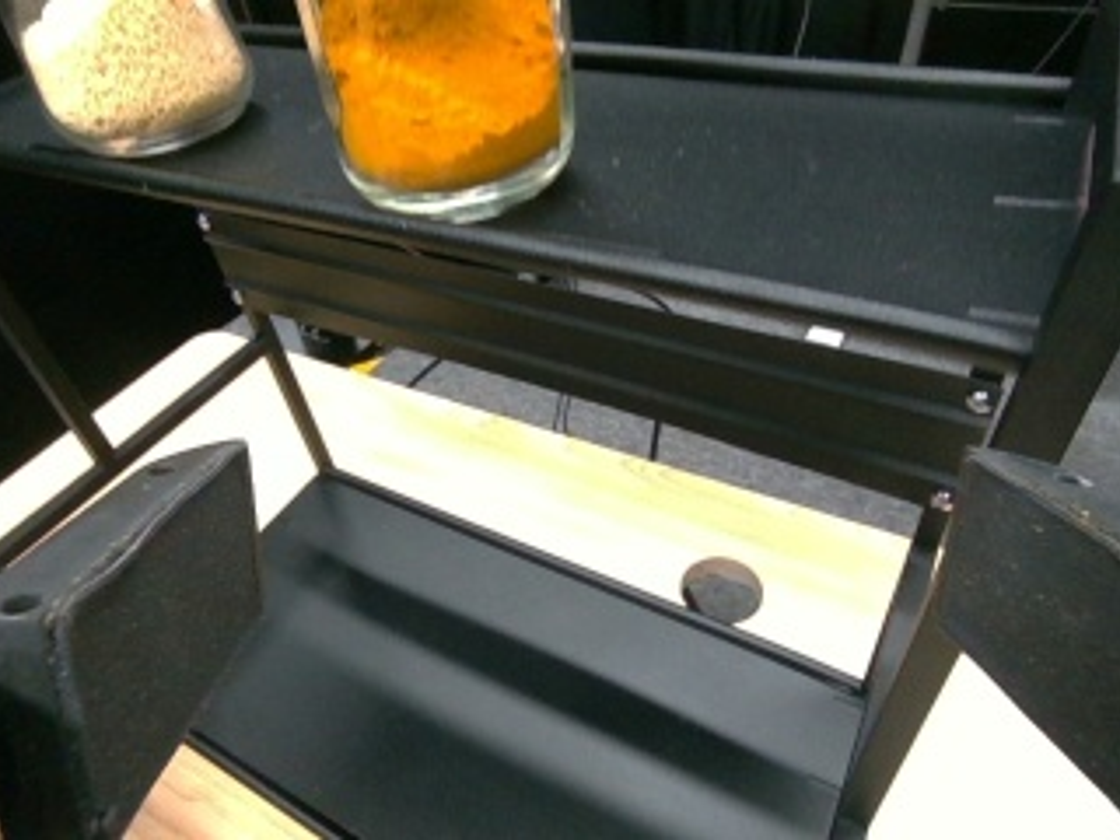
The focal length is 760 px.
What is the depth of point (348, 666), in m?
0.42
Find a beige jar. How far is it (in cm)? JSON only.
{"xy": [131, 61], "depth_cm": 22.2}
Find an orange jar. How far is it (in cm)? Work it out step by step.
Position in the image: (439, 96)
Edges: (327, 112), (572, 112)
Apparent size = 572 - 327 = 245 px
Real size ≈ 5.7 cm
Distance = focal length · real size / apparent size = 760 · 5.7 / 245 = 17.7 cm
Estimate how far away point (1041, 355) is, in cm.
11.4
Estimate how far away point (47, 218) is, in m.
1.24
